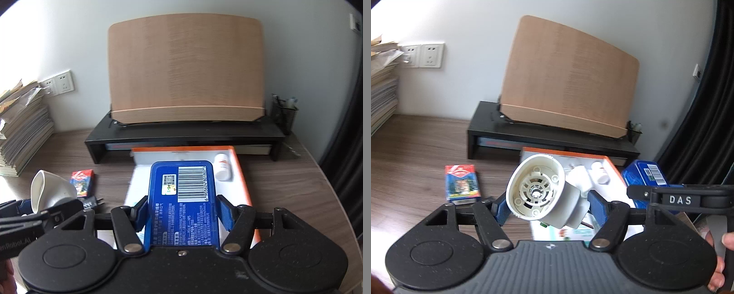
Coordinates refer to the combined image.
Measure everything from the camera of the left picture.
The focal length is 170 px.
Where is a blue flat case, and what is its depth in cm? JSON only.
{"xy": [182, 201], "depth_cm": 12.1}
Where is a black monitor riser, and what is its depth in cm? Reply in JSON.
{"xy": [181, 132], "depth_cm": 37.1}
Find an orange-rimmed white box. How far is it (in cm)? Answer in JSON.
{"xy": [242, 180], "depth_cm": 29.0}
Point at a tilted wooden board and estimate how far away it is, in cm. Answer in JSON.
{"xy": [186, 68], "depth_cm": 35.2}
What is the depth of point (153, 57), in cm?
34.3
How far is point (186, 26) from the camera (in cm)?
30.5
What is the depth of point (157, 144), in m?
0.393
